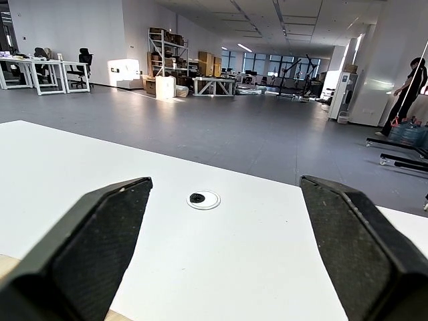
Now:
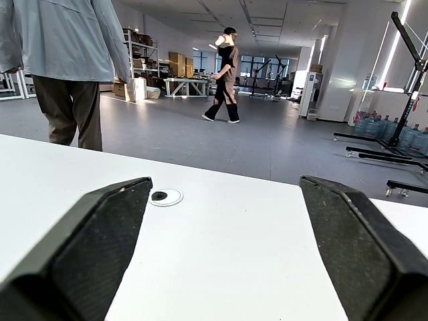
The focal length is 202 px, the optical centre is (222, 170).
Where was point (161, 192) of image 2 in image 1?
[198, 194]
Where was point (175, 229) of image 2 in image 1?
[214, 234]
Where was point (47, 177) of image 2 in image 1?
[93, 172]
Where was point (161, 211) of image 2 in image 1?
[199, 214]
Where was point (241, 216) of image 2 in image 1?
[281, 225]
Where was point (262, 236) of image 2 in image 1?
[305, 249]
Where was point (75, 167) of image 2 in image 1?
[117, 164]
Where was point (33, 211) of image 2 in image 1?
hidden
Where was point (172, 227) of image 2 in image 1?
[210, 231]
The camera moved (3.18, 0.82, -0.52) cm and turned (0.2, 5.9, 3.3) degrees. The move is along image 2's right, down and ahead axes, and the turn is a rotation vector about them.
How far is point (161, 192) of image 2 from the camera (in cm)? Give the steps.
Same point in image 1: (198, 194)
Lens distortion: small
Corrected for the turn = (198, 194) rotated by (-0.2, -5.9, -3.3) degrees = (178, 197)
Disparity in x = 178 - 161 = 17 px
Pixels from centre = 178 - 222 = -44 px
Depth = (focal length * move right - pixels from centre * move ahead) / disparity = (202 * 3.18 - (-44) * (-0.52)) / 17 = (642.36 - 22.88) / 17 = 619.48 / 17 = 36.4 cm
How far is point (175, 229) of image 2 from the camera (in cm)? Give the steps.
Same point in image 1: (214, 234)
Lens distortion: small
Corrected for the turn = (214, 234) rotated by (-0.2, -5.9, -3.3) degrees = (197, 236)
Disparity in x = 197 - 175 = 22 px
Pixels from centre = 197 - 222 = -25 px
Depth = (focal length * move right - pixels from centre * move ahead) / disparity = (202 * 3.18 - (-25) * (-0.52)) / 22 = (642.36 - 13) / 22 = 629.36 / 22 = 28.6 cm
